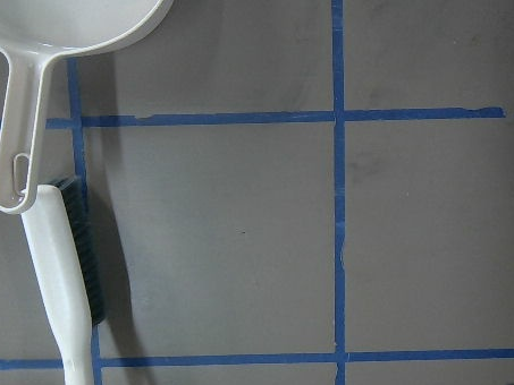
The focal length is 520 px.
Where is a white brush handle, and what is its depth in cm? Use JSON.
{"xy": [45, 222], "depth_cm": 44.5}
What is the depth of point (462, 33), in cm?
47.6
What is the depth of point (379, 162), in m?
0.495
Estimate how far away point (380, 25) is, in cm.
47.5
